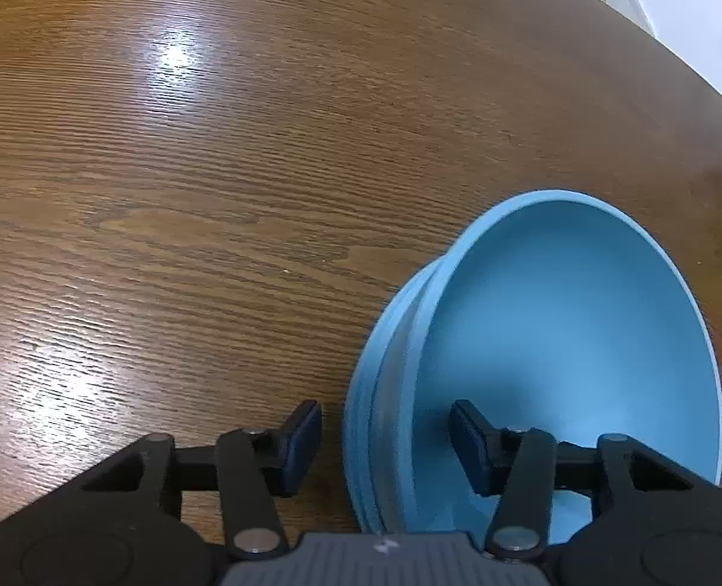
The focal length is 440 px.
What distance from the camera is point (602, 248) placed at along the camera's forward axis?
0.152 meters

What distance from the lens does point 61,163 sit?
0.186 meters

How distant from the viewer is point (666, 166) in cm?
34.1

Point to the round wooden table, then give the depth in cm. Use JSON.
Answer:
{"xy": [211, 173], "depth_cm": 20.9}

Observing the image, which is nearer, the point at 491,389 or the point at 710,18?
the point at 491,389

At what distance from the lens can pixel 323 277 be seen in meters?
0.212

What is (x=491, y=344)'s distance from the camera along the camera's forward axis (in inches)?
6.73

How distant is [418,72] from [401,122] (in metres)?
0.050

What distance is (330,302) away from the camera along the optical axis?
209 millimetres

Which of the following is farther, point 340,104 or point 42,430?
point 340,104

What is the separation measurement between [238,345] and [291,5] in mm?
230

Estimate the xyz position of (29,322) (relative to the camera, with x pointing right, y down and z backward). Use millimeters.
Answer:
(-155, 13, -163)

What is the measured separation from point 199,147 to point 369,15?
6.44 inches

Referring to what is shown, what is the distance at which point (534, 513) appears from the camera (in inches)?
2.54

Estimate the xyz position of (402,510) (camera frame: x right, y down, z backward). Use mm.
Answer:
(9, 49, -91)

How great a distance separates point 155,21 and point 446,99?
20.1cm

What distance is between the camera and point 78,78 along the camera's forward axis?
0.654 ft

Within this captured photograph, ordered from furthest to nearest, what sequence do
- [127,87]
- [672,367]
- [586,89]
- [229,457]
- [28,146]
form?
1. [586,89]
2. [127,87]
3. [28,146]
4. [672,367]
5. [229,457]
